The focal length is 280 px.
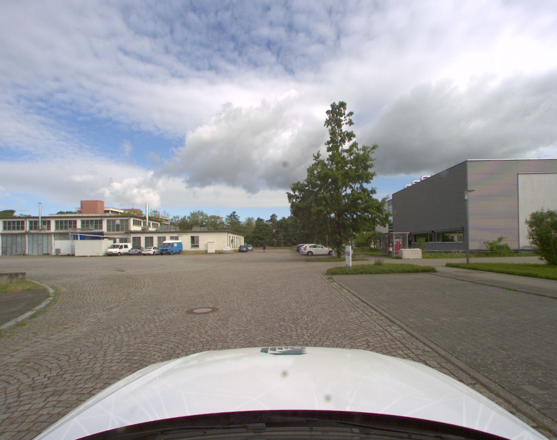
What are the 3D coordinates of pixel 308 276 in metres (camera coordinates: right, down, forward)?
(1.39, 2.58, 12.61)

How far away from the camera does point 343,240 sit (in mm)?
23302

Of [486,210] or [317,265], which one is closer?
[317,265]

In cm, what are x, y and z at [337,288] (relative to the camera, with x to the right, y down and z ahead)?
(200, 226, 910)

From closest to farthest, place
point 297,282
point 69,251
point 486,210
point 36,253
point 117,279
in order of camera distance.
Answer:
point 297,282, point 117,279, point 486,210, point 69,251, point 36,253

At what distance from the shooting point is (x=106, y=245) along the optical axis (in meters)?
46.4

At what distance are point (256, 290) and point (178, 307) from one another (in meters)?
2.83

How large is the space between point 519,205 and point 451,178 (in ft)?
19.6

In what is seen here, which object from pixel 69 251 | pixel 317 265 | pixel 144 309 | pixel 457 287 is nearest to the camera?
pixel 144 309

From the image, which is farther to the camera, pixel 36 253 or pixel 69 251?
pixel 36 253

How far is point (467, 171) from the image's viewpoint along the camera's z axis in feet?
83.9

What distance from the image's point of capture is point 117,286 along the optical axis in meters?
11.1

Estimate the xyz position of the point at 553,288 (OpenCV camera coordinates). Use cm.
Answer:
(783, 193, 771)

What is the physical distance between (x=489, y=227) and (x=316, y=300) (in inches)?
992

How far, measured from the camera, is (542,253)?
44.4 feet

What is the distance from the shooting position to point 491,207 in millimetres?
24996

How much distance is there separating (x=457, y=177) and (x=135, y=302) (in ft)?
96.2

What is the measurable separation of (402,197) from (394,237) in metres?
15.8

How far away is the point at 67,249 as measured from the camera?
157 feet

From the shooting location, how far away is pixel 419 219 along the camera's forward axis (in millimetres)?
34169

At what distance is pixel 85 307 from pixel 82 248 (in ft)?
153

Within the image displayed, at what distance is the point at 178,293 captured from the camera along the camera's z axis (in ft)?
29.3

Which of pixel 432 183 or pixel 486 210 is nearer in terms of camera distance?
pixel 486 210
